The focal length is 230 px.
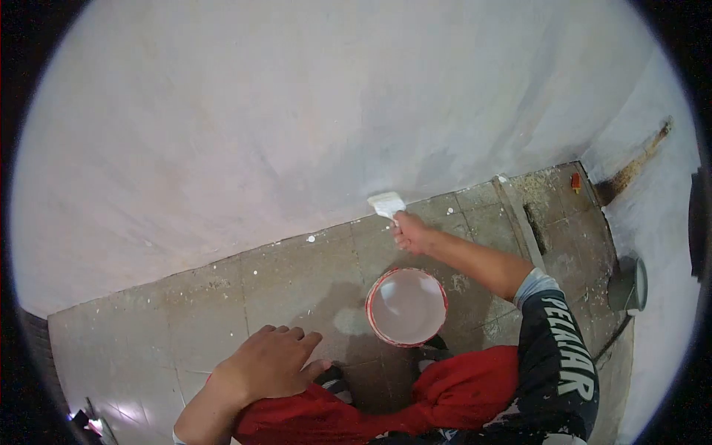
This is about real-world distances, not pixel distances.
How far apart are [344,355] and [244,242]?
45.0cm

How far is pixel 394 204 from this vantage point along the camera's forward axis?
1.866 ft

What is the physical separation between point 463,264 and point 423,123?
0.280 m

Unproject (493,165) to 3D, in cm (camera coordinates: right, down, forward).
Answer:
(47.1, -20.9, 68.3)

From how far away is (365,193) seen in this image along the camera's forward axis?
604 mm

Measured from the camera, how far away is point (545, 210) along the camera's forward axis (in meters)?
0.803

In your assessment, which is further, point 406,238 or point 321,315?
point 321,315

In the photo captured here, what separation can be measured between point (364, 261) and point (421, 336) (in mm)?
288

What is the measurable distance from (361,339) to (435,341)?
0.212m

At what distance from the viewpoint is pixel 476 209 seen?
75.4 centimetres

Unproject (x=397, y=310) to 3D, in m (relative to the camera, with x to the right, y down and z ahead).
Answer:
(0.110, 0.245, 0.618)

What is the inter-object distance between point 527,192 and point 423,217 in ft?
1.868

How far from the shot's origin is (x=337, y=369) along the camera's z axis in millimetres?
551

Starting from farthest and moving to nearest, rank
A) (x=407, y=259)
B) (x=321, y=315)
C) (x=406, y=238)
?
(x=407, y=259) > (x=321, y=315) > (x=406, y=238)

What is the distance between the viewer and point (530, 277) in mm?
278

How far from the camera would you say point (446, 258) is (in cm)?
39.5

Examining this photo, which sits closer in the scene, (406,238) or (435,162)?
(406,238)

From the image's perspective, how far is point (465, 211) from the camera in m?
0.753

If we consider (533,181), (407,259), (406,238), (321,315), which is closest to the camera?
(406,238)

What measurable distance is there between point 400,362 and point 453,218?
0.500 metres

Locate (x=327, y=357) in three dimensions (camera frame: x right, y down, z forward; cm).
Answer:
(-9.1, 37.8, 57.0)

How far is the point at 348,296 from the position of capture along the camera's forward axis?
650 millimetres
